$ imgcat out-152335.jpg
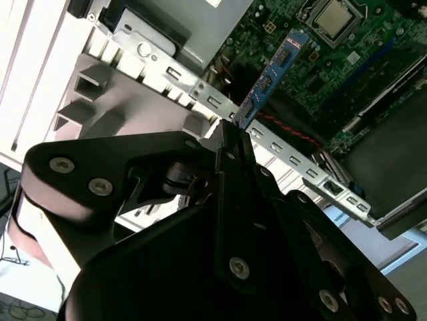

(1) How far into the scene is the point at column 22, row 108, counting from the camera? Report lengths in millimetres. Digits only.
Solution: 404
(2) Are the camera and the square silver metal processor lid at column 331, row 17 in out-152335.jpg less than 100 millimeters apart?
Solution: no
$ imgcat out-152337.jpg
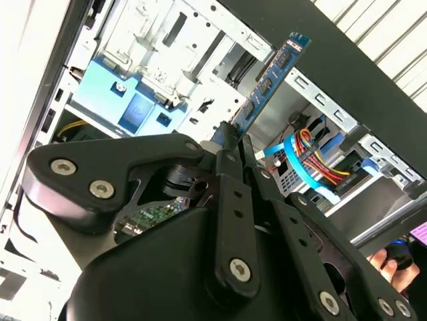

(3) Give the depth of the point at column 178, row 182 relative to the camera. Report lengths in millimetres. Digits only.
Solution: 114
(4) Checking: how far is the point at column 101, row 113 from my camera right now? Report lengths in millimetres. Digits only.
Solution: 222
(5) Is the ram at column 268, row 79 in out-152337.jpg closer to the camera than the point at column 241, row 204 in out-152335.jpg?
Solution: no
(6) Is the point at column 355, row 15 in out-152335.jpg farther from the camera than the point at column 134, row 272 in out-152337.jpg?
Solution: yes
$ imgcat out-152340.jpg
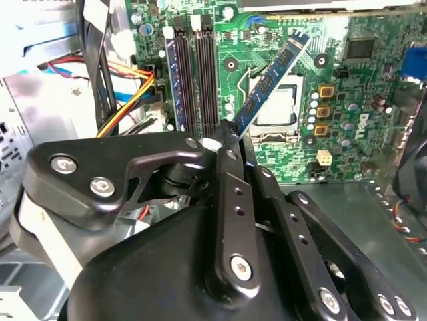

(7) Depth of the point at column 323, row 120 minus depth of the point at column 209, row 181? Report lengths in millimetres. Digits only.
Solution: 130
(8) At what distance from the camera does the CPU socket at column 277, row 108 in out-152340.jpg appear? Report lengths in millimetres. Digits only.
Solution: 235
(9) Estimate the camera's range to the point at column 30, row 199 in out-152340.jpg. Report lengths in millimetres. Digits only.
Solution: 73
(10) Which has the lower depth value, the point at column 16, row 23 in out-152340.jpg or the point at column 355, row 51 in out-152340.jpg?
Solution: point at column 16, row 23 in out-152340.jpg
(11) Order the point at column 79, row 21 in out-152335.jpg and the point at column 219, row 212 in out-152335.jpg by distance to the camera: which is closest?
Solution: point at column 219, row 212 in out-152335.jpg
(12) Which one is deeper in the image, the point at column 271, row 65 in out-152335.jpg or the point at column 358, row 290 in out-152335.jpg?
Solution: point at column 271, row 65 in out-152335.jpg
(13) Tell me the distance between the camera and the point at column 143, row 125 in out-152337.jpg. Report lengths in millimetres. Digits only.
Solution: 225
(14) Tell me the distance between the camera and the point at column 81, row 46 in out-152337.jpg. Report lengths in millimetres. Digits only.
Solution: 198
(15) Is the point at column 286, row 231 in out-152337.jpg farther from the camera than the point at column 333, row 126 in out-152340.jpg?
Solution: no
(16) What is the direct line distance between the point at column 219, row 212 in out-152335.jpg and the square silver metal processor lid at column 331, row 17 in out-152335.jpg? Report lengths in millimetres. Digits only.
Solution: 320
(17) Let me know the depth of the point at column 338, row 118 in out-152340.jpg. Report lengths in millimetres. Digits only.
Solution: 242
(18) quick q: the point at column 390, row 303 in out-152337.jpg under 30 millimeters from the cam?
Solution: no
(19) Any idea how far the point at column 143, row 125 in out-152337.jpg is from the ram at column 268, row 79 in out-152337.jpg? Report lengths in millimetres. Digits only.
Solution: 120
